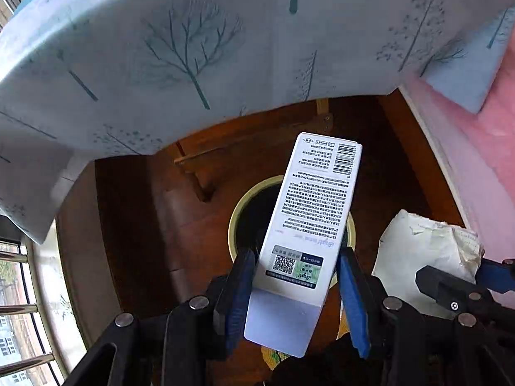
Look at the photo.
How much jaw opening does the white carton @ 307,225 require? In centimeters, please. Return JSON.
=> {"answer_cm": 3.5}
